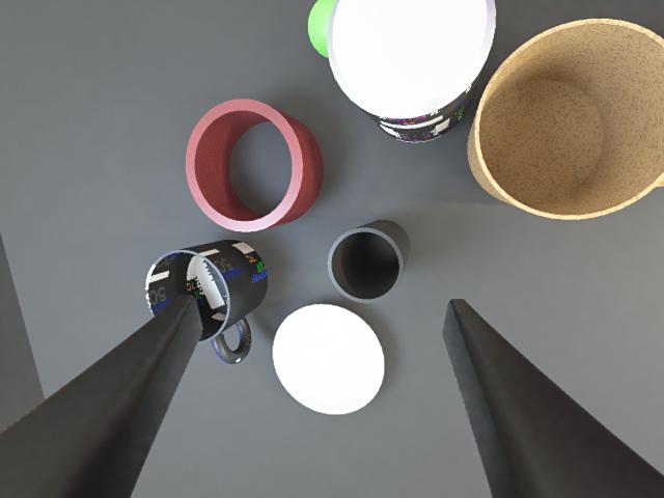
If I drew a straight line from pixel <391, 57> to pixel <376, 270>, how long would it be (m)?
0.161 m
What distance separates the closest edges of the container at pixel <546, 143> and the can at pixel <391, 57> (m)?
0.005 m
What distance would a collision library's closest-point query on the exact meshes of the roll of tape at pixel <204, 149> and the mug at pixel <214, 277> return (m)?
0.021 m
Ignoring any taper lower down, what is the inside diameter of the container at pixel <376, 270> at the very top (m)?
0.040 m
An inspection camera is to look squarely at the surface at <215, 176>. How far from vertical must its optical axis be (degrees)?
90 degrees
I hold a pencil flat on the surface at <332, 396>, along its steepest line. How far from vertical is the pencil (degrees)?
38 degrees
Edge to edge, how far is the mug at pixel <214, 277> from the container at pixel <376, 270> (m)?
0.080 m
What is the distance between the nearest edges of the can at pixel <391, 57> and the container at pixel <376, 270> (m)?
0.057 m
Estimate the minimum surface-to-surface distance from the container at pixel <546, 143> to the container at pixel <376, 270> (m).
0.058 m
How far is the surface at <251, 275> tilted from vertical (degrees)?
1 degree
